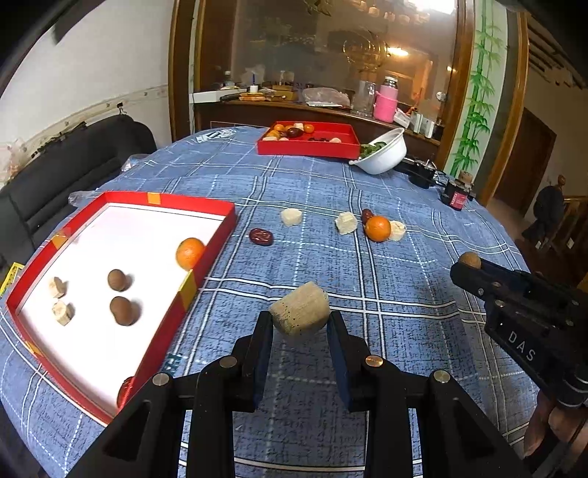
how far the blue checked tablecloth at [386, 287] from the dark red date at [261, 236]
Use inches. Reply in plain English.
5.8 inches

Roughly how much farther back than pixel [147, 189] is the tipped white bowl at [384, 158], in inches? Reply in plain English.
The tipped white bowl at [384, 158] is 2.5 inches farther back.

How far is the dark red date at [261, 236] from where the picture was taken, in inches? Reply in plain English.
Its depth is about 9.7 inches.

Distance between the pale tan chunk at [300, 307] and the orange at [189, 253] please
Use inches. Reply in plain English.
roughly 5.3 inches

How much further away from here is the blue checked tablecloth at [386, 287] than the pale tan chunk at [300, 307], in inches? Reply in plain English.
About 4.6 inches further away.

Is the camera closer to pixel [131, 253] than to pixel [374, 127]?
yes

